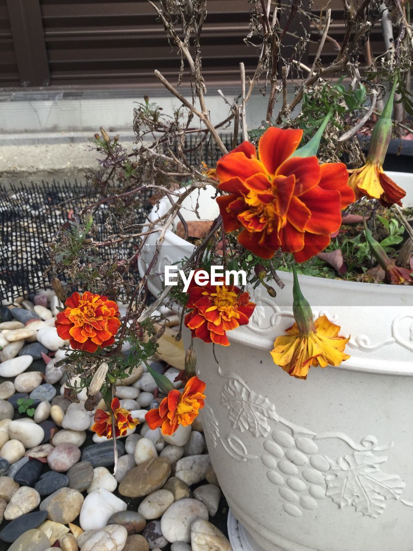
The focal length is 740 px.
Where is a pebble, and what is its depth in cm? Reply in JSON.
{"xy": [145, 478], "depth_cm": 55.3}
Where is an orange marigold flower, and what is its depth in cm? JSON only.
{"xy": [281, 196], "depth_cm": 28.0}
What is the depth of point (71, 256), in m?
0.391
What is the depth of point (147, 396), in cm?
65.3
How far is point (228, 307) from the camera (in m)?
0.357
